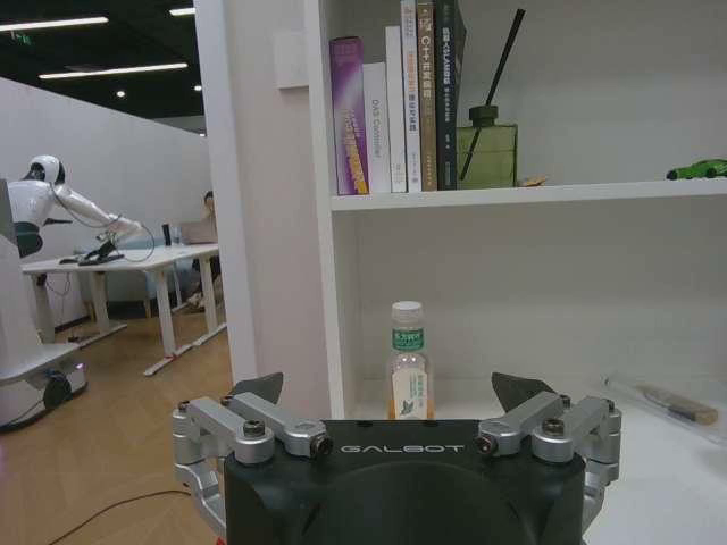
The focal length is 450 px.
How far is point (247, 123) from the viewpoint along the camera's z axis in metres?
0.801

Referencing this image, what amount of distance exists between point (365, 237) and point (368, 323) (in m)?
0.159

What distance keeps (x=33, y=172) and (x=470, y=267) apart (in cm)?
284.2

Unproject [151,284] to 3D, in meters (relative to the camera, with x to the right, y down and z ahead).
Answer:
(-1.984, 0.069, 4.168)

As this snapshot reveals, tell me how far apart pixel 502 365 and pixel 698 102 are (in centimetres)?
53.6

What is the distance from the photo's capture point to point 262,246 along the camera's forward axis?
0.842 m

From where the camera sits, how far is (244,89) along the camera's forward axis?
2.591 ft

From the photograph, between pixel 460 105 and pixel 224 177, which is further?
pixel 224 177

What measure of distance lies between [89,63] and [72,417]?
5214 millimetres

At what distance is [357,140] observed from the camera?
602 millimetres

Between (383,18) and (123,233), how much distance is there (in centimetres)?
259.1

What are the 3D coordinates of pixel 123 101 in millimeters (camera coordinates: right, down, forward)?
(-3147, -2295, 5815)

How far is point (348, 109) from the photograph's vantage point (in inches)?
23.48

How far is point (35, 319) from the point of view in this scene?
3271mm

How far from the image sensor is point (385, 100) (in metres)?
0.587

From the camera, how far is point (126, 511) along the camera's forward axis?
5.341 feet

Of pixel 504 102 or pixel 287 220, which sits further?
pixel 287 220

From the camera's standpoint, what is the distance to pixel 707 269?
757 mm

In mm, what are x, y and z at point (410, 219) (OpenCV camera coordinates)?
(82, -101, 792)

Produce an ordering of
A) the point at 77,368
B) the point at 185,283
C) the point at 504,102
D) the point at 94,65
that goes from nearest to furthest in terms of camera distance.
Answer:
the point at 504,102 < the point at 77,368 < the point at 185,283 < the point at 94,65

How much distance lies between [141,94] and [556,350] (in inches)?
261.27

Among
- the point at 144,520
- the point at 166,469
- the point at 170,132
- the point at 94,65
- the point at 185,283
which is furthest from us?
the point at 94,65
